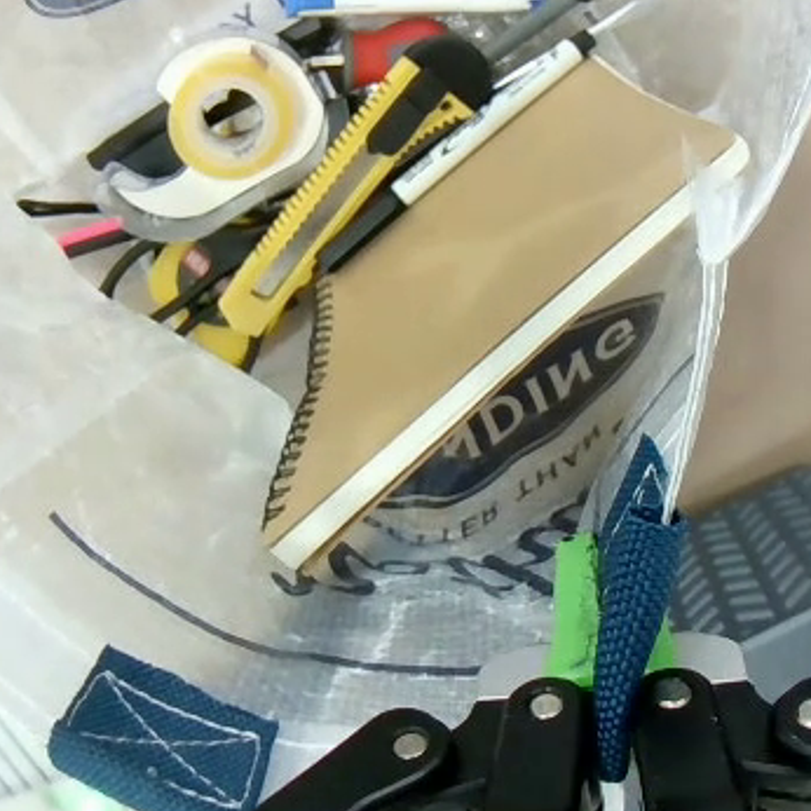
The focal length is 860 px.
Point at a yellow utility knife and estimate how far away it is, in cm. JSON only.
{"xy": [437, 85], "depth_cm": 20.9}
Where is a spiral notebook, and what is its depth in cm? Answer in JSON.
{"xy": [453, 301], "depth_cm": 16.7}
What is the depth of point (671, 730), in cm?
9.1
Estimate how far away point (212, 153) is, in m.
0.213
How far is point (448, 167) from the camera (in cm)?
21.7
